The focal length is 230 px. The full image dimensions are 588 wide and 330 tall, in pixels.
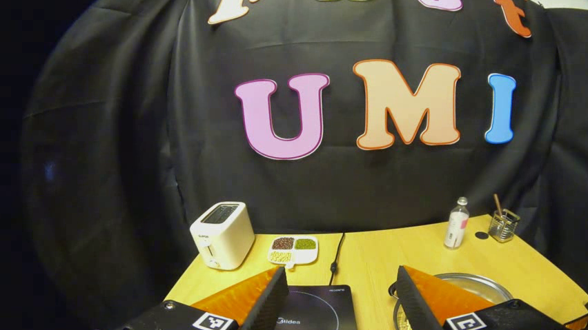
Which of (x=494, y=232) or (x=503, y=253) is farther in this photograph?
(x=494, y=232)

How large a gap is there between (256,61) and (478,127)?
32.26 inches

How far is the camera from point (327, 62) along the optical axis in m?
0.620

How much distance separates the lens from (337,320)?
325 mm

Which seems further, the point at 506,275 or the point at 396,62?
the point at 396,62

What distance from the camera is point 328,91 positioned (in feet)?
2.118

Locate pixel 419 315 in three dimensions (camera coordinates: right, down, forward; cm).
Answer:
(5.8, 8.8, 7.3)

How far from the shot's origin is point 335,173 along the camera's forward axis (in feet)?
2.353

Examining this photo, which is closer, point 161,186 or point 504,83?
point 504,83

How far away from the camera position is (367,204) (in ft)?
2.367

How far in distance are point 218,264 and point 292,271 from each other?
226mm

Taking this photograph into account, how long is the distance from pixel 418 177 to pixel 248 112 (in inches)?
24.90

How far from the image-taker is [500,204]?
2.010ft

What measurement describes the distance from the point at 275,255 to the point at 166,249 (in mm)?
542

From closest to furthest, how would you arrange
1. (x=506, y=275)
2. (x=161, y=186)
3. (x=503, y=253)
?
(x=506, y=275), (x=503, y=253), (x=161, y=186)

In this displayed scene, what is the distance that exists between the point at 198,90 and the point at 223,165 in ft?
1.129

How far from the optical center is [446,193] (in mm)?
649

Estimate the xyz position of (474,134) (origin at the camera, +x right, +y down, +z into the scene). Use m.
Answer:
(0.613, -0.131, 0.570)

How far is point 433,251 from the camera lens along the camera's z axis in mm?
539

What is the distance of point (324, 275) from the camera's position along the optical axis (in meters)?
0.535

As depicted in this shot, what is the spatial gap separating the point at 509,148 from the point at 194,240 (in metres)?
1.175

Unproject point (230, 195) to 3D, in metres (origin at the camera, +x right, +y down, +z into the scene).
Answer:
(-0.249, 0.129, 0.828)

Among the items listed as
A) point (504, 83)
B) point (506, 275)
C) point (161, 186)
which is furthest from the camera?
point (161, 186)
